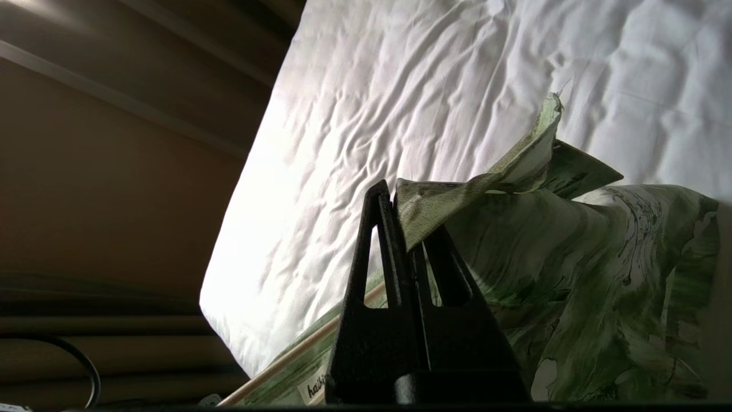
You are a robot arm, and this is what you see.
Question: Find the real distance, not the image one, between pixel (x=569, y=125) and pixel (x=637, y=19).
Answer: I'd say 12.5 centimeters.

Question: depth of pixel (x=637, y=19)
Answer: I'd say 37.3 centimeters.

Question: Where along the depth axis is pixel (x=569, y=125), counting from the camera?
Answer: Roughly 39.3 centimeters.

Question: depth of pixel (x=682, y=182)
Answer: It's 31.2 centimeters away.

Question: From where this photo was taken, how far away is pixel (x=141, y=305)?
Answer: Pixel (x=141, y=305) sits about 137.1 centimeters away.

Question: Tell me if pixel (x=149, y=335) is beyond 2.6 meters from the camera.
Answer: No

